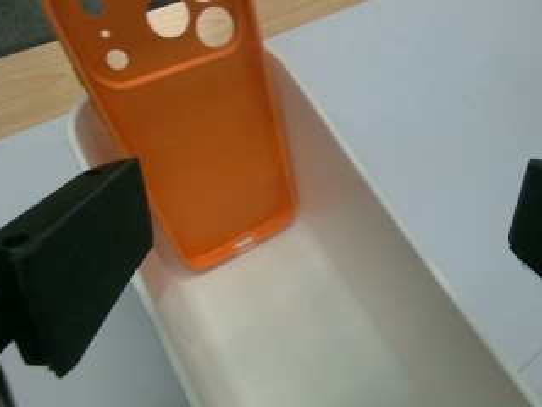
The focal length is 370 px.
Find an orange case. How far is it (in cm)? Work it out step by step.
Pixel: (183, 99)
Edges: (116, 139), (263, 63)
Size in pixels = sqrt((263 - 116)**2 + (139 - 63)**2) = 165 px
Actual size ~ 7.5 cm
Depth = focal length * actual size / size in pixels = 370 * 7.5 / 165 = 16.8 cm
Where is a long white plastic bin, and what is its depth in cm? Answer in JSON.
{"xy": [322, 324], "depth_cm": 21.2}
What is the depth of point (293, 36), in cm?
30.7
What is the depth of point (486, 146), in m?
0.281
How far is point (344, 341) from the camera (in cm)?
20.9
